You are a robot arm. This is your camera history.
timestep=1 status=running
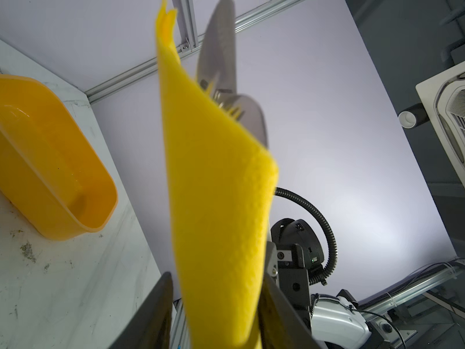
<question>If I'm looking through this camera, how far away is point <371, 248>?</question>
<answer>It's roughly 28.7 inches from the lens.</answer>
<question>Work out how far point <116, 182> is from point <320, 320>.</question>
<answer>Roughly 22.3 inches.</answer>
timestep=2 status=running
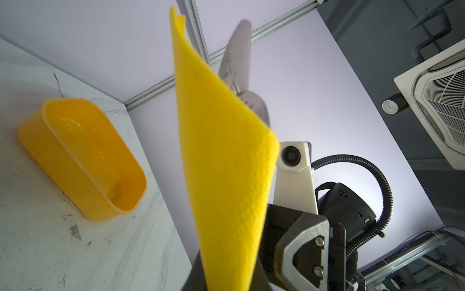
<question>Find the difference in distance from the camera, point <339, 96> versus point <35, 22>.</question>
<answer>Around 13.9 inches, I think.</answer>
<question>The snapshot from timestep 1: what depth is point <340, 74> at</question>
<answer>The camera is 28.1 inches from point <340, 74>.</answer>
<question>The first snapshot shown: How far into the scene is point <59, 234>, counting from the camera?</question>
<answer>11.0 inches or so.</answer>
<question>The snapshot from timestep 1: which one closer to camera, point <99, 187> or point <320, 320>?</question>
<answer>Point <320, 320>, I think.</answer>
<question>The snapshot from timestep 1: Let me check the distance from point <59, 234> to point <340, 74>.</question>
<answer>approx 34.5 inches</answer>
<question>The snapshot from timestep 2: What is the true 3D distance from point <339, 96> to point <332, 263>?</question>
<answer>approx 28.7 inches</answer>
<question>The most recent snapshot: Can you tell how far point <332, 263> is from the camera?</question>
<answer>I'd say 5.9 inches.</answer>
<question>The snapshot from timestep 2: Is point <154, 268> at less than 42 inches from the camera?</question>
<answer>yes</answer>
